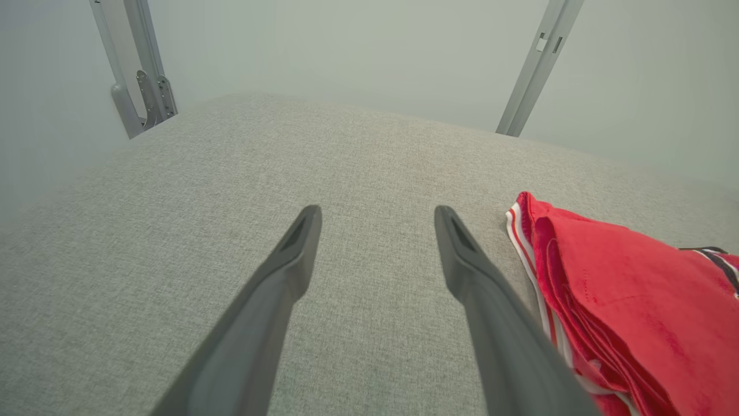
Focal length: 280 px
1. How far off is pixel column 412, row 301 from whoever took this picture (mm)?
About 186 millimeters
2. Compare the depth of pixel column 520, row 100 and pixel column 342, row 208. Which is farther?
Pixel column 520, row 100
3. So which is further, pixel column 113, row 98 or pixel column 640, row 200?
Pixel column 113, row 98
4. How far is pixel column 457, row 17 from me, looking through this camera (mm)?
About 599 millimeters
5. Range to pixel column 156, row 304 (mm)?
About 165 millimeters
